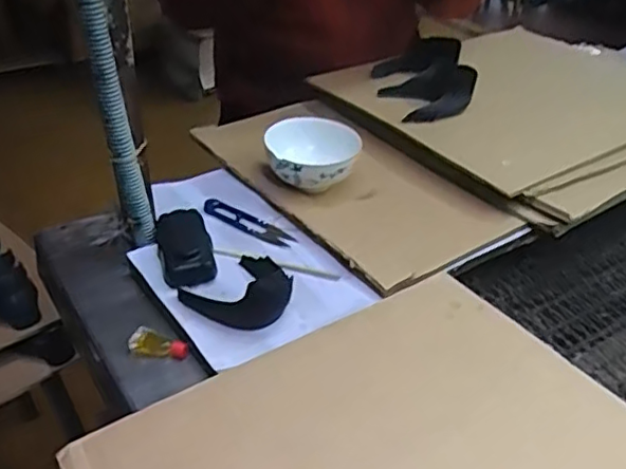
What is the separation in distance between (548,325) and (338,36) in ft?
1.81

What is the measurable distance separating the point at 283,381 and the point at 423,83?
57.0 centimetres

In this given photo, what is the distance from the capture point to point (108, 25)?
572 millimetres

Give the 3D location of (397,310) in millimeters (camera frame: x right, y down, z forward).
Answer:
(73, 66, 566)

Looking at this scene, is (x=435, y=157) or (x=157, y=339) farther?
(x=435, y=157)

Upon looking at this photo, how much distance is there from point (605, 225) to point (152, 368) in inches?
23.91

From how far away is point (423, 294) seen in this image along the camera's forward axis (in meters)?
0.58

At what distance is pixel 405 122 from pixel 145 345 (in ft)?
1.49

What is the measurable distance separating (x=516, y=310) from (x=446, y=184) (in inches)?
6.88

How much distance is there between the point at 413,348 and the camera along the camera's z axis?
0.54 metres

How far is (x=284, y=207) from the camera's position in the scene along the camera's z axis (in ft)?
2.48

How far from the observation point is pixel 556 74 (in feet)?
3.34

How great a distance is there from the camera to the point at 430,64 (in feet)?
3.10

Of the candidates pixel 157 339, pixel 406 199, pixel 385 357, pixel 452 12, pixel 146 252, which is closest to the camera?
pixel 385 357

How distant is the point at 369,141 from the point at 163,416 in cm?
48.1

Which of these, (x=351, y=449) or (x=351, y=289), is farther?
(x=351, y=289)

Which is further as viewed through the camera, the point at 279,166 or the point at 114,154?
the point at 279,166

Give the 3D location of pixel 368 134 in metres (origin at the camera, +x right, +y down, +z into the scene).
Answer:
(0.072, -0.129, 0.842)

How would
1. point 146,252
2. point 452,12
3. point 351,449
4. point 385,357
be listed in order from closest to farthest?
1. point 351,449
2. point 385,357
3. point 146,252
4. point 452,12

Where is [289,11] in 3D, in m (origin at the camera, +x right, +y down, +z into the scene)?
(-0.035, -0.326, 0.950)

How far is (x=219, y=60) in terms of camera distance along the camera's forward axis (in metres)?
1.08

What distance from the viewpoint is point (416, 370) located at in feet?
1.71

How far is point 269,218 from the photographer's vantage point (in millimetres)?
746
